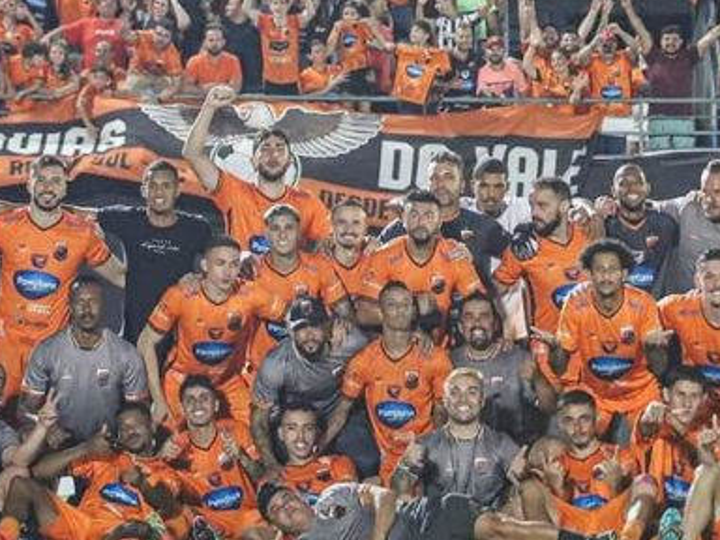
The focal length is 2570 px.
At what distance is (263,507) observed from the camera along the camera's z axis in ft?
39.2

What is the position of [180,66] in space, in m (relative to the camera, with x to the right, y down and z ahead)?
(-1.34, -1.52, 19.26)

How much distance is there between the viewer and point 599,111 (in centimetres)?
1823

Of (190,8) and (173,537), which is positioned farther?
(190,8)

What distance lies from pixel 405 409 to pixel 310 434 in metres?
0.52

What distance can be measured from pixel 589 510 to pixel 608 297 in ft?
3.38

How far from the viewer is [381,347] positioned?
40.6ft

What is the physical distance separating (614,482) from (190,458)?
2.01 meters

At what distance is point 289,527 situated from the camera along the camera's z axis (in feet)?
38.1

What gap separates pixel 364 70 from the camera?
19295 millimetres

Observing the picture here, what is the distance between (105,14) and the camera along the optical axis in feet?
63.4

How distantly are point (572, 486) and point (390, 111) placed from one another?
7656mm

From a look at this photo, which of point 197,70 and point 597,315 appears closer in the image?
point 597,315

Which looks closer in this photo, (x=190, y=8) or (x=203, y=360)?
(x=203, y=360)

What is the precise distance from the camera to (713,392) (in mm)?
12255

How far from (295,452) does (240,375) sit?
0.90 m

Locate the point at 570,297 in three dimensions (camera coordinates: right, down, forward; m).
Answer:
(1.01, 0.13, 12.29)

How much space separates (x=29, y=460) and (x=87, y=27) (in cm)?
758

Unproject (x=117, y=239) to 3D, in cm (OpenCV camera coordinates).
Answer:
(-125, -16, 1335)

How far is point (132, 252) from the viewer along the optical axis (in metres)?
13.2

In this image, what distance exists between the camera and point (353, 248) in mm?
12994
